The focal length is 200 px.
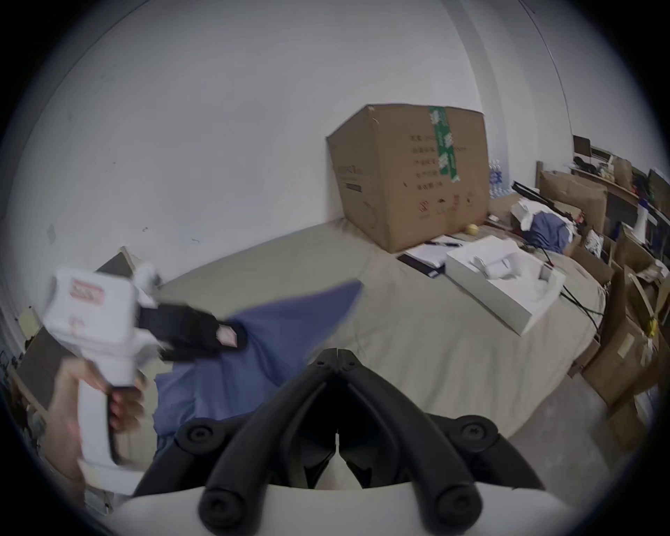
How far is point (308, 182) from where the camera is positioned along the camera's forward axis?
1.049m

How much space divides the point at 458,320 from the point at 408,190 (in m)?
0.423

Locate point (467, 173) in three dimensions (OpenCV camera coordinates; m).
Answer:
(0.499, -0.358, 0.583)

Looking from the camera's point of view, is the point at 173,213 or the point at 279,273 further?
the point at 173,213

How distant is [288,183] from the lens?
102.4 cm

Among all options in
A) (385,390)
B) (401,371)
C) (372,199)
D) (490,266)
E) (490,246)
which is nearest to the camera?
(385,390)

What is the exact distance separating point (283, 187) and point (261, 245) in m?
0.345

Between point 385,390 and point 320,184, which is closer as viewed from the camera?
point 385,390

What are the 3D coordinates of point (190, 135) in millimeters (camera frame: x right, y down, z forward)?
(-797, -735, 737)

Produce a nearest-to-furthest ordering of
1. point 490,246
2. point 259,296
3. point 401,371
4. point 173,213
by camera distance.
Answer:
point 401,371 < point 490,246 < point 259,296 < point 173,213

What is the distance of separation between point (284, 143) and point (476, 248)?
101.7cm

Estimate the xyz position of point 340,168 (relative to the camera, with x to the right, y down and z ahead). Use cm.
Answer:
(2.7, -51.0, 93.4)

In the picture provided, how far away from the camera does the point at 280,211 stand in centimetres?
107.8

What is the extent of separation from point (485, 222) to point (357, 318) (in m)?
0.701

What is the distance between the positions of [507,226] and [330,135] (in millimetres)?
933

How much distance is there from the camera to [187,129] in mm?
716

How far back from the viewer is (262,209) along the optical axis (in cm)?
104.8

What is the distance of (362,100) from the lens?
875 millimetres

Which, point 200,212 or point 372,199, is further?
point 200,212

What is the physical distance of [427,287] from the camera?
474 millimetres

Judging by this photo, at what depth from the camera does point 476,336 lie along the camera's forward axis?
31.0cm

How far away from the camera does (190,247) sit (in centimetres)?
101.4

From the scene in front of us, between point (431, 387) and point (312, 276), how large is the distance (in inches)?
18.83
